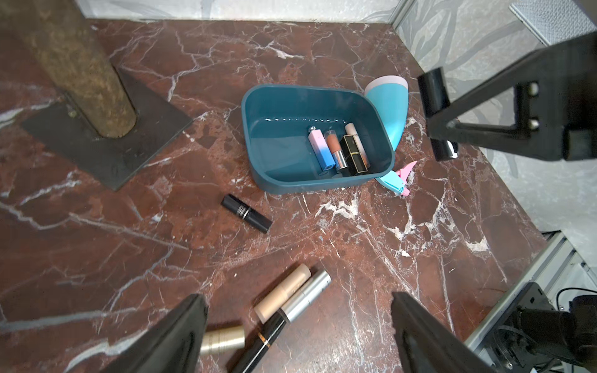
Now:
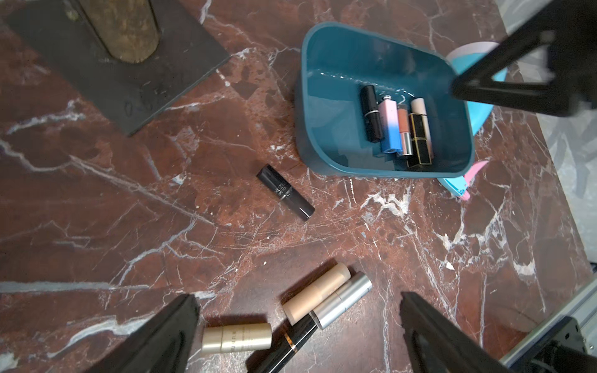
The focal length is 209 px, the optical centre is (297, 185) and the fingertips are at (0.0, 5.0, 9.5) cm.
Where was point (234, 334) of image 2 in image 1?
[211, 338]
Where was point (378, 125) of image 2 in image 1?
[313, 149]
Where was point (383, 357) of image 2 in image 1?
[356, 345]
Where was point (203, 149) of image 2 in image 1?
[176, 191]
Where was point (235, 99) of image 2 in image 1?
[199, 150]
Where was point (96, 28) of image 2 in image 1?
[89, 119]
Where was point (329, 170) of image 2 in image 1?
[279, 189]
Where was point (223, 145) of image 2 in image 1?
[192, 186]
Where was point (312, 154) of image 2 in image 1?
[261, 179]
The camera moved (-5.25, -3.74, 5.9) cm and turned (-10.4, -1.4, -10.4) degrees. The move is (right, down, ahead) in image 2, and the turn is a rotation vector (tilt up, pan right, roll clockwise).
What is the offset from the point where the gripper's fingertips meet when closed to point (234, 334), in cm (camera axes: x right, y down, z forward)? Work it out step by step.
Match in image 1: (211, 338)
Lens distortion: small
With the camera's turn undone = (211, 338) rotated by (10.4, 1.4, 10.4) degrees = (205, 270)
Parallax in y = 270 − 334 = -64 px
Pixels from centre = 270 − 185 = 85 px
Depth = (focal length × move down − pixels from centre × move ahead) / parallax = (209 × (-3.74) − 85 × 5.9) / (-64) = (-781.66 − 501.5) / (-64) = -1283.16 / (-64) = 20.0 cm
Right of the camera ≈ -6.0 cm
Down from the camera ≈ 13.4 cm
Offset = (right, down, depth) − fingertips = (-6.0, 13.4, 20.0) − (0.0, 5.0, 9.5) = (-6.0, 8.4, 10.5) cm
Between the fingers? no
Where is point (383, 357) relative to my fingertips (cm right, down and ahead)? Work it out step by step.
Match in image 1: (356, 345)
Lens distortion: small
With the camera's turn undone = (356, 345) rotated by (10.4, 1.4, 10.4) degrees = (331, 300)
Parallax in y = 300 − 357 = -57 px
Pixels from centre = 300 − 185 = 115 px
Depth = (focal length × move down − pixels from centre × move ahead) / parallax = (209 × (-3.74) − 115 × 5.9) / (-57) = (-781.66 − 678.5) / (-57) = -1460.16 / (-57) = 25.6 cm
Right of the camera ≈ 10.7 cm
Down from the camera ≈ 19.8 cm
Offset = (right, down, depth) − fingertips = (10.7, 19.8, 25.6) − (0.0, 5.0, 9.5) = (10.7, 14.8, 16.1) cm
Between the fingers? no
